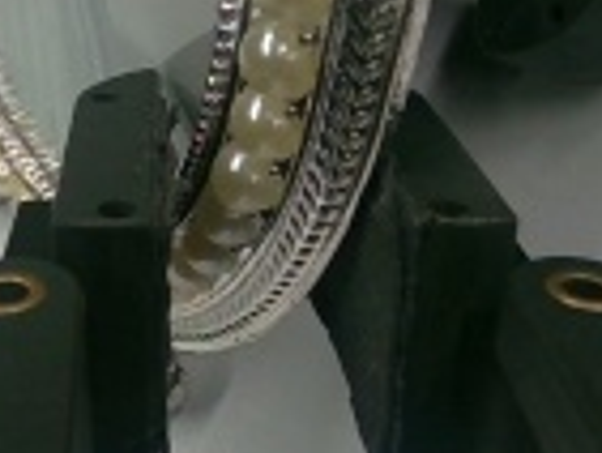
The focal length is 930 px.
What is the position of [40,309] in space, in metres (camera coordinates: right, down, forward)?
(-0.021, 0.007, 0.073)

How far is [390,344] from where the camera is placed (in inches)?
3.34

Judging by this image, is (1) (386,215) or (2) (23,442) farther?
(1) (386,215)

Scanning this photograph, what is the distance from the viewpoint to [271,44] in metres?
0.081

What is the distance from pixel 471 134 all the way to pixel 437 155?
7.7 cm

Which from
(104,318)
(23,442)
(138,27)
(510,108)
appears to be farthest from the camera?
(510,108)

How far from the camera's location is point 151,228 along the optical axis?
3.18 inches

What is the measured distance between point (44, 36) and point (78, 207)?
2.95 inches

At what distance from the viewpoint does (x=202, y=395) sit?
14.9cm

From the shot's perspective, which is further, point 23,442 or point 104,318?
point 104,318

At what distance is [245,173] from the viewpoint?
0.089 metres

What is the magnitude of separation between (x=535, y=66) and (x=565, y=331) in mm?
77

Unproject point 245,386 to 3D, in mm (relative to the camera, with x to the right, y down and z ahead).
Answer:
(-9, 25, 149)

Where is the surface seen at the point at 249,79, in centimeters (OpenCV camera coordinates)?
(-0.5, -1.3, 8.4)

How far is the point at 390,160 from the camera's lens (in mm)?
89

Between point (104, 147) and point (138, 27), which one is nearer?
point (104, 147)

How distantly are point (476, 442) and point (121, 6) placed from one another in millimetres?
81

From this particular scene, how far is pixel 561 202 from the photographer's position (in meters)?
0.157

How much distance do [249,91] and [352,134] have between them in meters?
0.010

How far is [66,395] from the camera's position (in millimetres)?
65

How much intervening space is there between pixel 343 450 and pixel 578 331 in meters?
0.072

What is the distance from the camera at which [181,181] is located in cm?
9.6

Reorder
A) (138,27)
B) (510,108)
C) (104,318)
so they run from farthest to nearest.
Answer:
(510,108), (138,27), (104,318)
